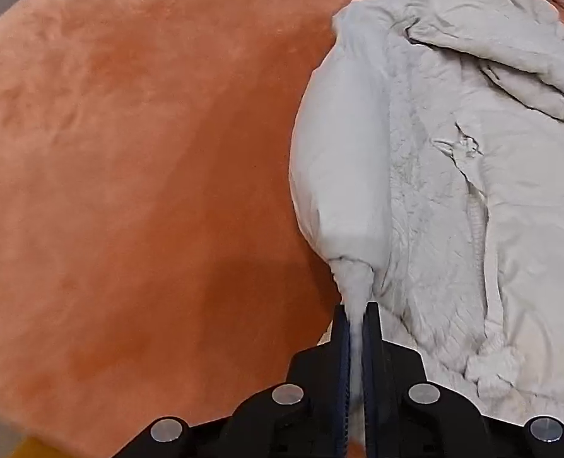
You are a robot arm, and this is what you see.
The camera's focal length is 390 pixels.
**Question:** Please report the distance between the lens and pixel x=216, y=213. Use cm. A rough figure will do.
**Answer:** 22

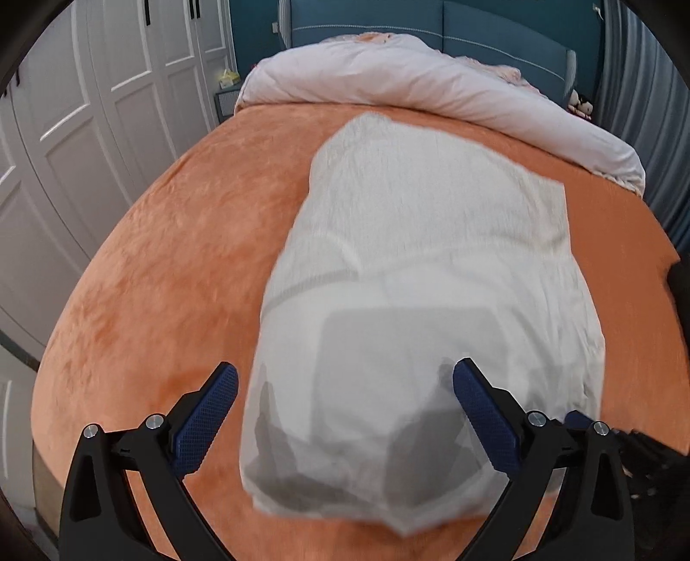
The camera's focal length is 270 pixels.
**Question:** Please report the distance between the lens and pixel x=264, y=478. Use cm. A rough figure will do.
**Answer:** 11

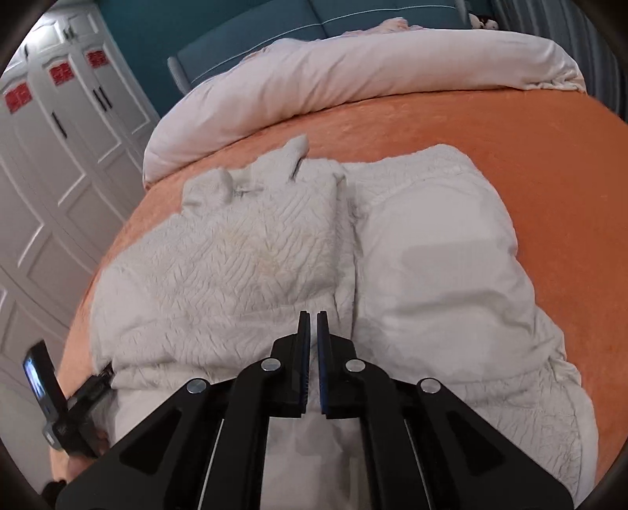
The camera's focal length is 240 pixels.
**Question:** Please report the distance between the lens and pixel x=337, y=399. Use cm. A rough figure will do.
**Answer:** 7

